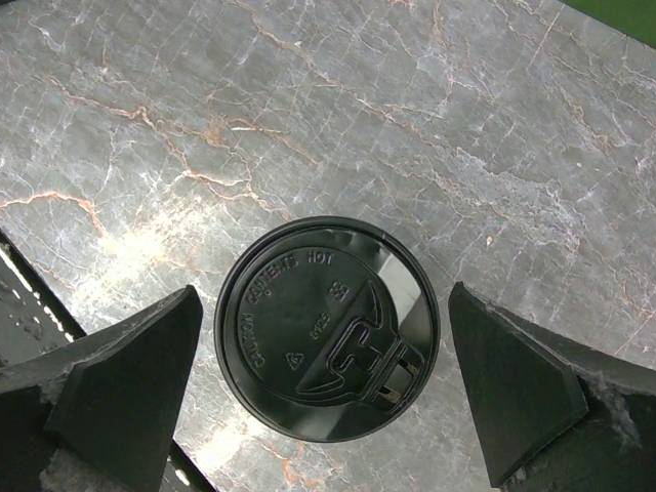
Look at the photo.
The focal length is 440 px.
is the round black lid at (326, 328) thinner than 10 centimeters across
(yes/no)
Yes
